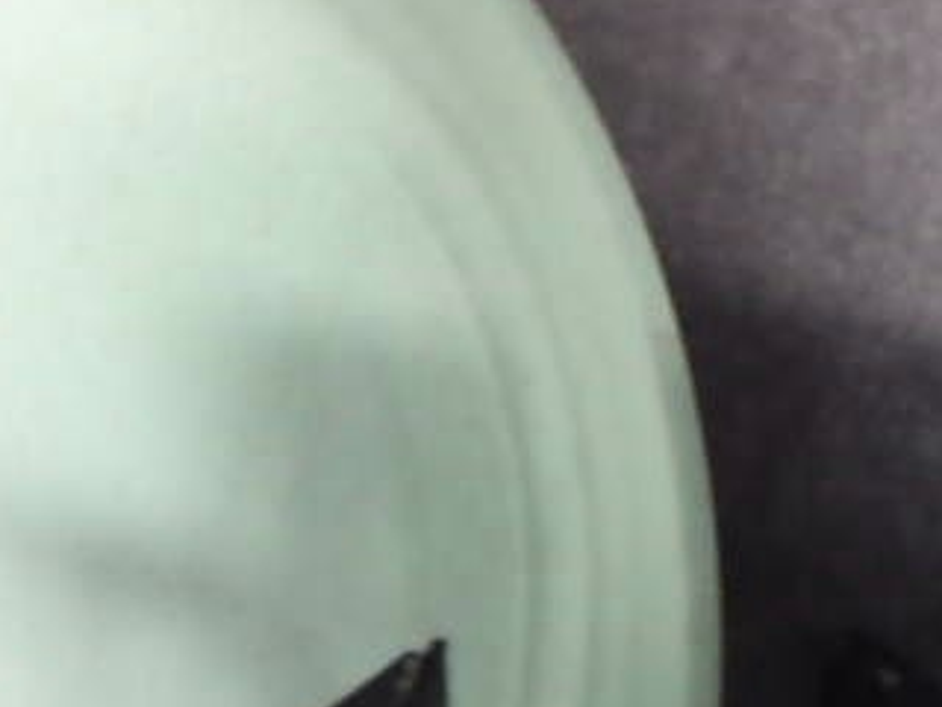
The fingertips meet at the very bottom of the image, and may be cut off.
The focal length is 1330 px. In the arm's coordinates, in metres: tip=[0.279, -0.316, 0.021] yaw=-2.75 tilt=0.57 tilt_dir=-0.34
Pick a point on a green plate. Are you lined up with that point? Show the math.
Green plate: at (66, 293)
Where the gripper would land: (645, 681)
Error right in the image ≈ -0.068 m
Error up in the image ≈ 0.041 m
Image right, in the arm's axes = (cos(yaw), sin(yaw)) = (cos(-2.75), sin(-2.75)) = (-0.924, -0.382)
Image up, in the arm's axes = (-sin(yaw), cos(yaw)) = (0.382, -0.924)
Move = error right × image right + error up × image up = -0.068 × (-0.924, -0.382) + 0.041 × (0.382, -0.924) = (0.078, -0.012) m
Goal = tip + move = (0.279, -0.316) + (0.078, -0.012) = (0.357, -0.328) m
Length of the move = √(0.078² + (-0.012)²) = 0.079 m
Lined up (within 0.02 m)? 0.079 ≥ 0.02, so no
